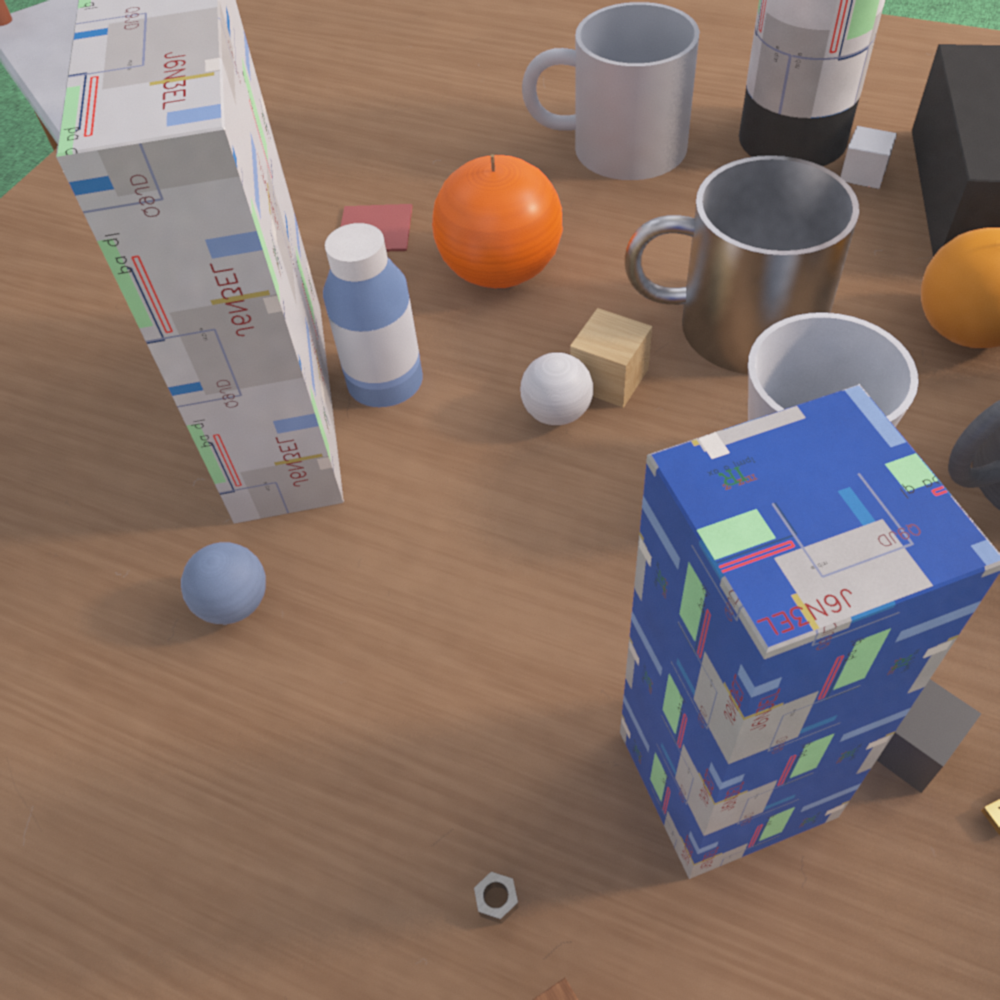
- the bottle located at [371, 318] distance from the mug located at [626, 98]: 0.252 m
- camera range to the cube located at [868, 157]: 0.642 m
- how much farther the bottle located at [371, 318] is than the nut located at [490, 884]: 0.114 m
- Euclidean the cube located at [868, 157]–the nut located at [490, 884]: 0.517 m
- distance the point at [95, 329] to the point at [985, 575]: 0.546 m
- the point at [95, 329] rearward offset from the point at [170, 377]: 0.189 m
